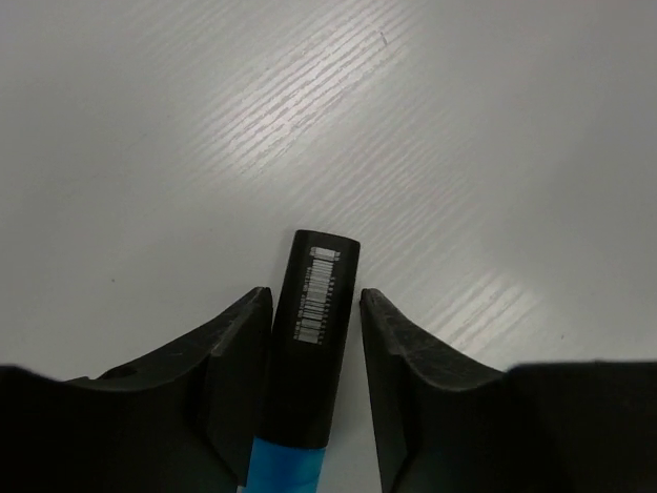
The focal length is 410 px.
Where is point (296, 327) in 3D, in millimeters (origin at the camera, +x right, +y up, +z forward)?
(-10, -26, 133)

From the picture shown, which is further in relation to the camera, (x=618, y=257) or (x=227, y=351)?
(x=618, y=257)

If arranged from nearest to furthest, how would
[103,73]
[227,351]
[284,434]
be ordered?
[227,351] → [284,434] → [103,73]

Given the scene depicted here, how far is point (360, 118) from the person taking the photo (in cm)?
15.6

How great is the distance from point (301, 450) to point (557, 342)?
108 mm

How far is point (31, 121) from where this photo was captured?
0.482 feet

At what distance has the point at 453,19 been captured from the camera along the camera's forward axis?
0.159 meters

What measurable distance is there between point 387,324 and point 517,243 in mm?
84

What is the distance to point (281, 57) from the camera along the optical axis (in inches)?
6.05

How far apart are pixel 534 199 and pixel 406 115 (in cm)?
6.0

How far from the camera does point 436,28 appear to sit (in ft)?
0.519

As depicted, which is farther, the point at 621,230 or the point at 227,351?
the point at 621,230

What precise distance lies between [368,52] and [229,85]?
0.177ft

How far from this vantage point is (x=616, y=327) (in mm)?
163

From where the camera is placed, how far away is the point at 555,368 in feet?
0.112

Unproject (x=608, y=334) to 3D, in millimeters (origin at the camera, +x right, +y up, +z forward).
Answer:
(112, -35, 162)

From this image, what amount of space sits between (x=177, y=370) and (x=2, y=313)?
114 mm

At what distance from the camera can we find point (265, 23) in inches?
6.04

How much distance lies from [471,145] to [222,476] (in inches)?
5.43

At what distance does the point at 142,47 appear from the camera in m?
0.150

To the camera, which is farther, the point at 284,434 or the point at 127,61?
the point at 127,61

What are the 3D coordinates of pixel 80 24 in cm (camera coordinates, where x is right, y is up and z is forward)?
(-9.0, 8.0, 14.8)

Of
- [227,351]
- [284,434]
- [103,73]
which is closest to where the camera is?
[227,351]
